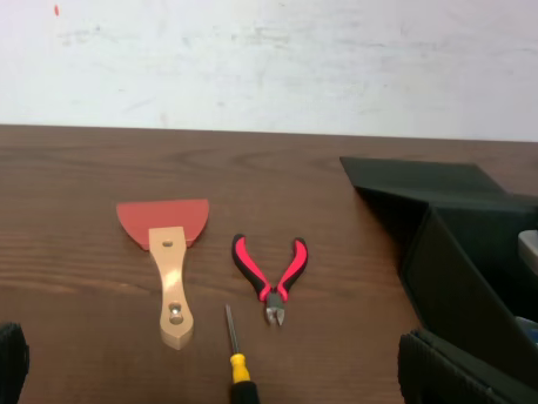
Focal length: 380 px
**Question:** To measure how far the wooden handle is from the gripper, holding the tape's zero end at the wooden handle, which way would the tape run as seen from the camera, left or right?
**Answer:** Right.

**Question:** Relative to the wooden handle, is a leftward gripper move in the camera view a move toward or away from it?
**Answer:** Toward.

